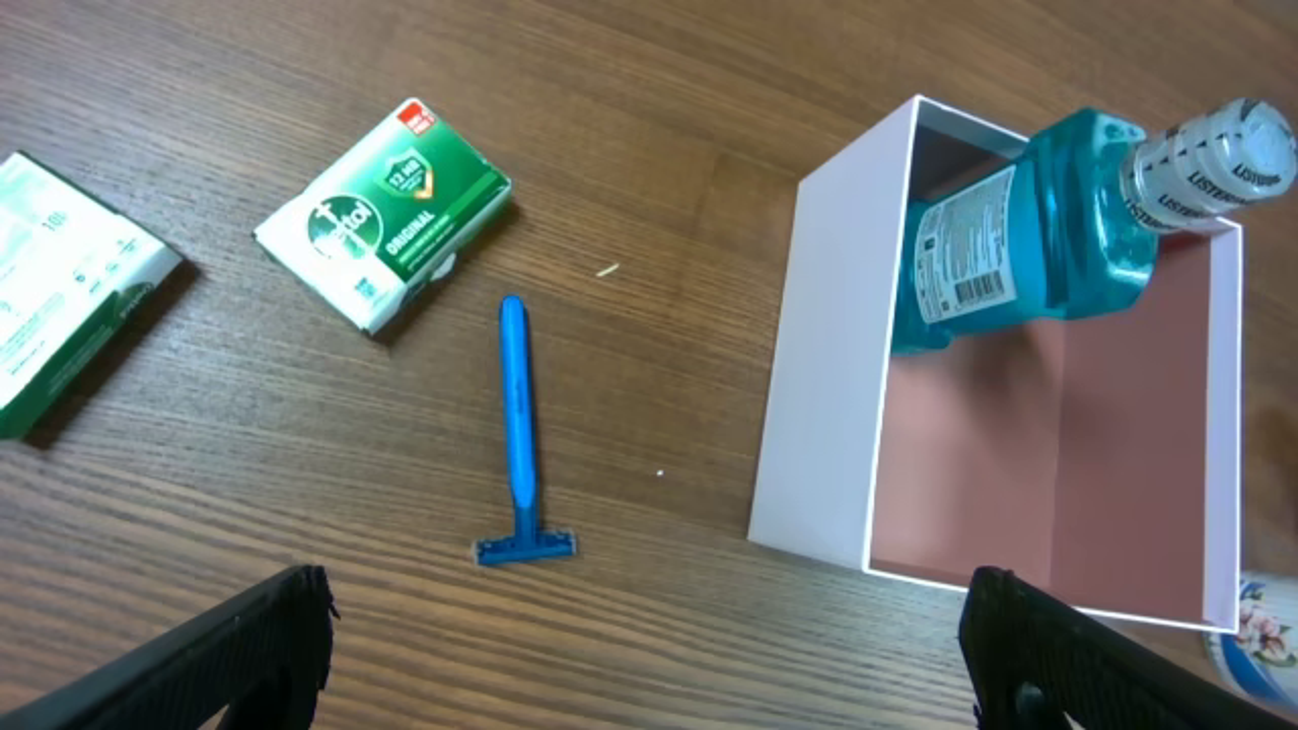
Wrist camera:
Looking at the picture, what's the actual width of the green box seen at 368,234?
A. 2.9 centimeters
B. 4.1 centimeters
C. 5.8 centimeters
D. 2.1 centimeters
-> C. 5.8 centimeters
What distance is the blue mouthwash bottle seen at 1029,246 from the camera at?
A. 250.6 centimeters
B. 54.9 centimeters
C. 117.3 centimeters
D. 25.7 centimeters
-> D. 25.7 centimeters
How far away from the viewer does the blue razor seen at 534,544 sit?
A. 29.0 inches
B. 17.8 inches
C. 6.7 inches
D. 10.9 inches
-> D. 10.9 inches
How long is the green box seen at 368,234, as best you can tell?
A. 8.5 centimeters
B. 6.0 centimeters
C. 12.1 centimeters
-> A. 8.5 centimeters
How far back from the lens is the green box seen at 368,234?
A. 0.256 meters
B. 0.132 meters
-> A. 0.256 meters
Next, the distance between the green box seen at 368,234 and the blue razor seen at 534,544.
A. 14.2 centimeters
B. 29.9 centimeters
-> A. 14.2 centimeters
